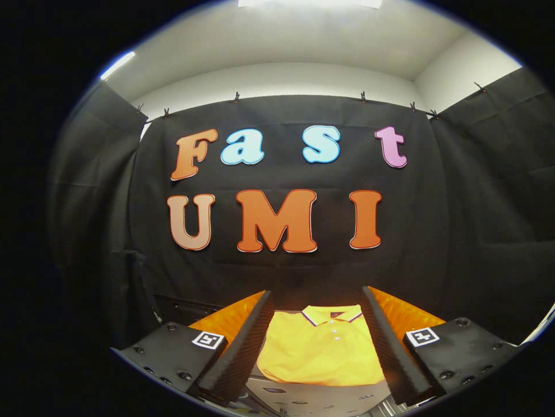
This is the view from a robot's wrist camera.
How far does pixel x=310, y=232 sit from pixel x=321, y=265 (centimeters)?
20.7
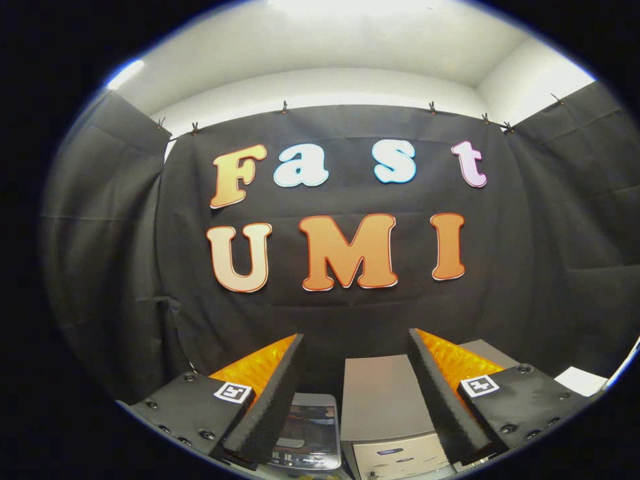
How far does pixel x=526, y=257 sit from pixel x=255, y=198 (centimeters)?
134.3
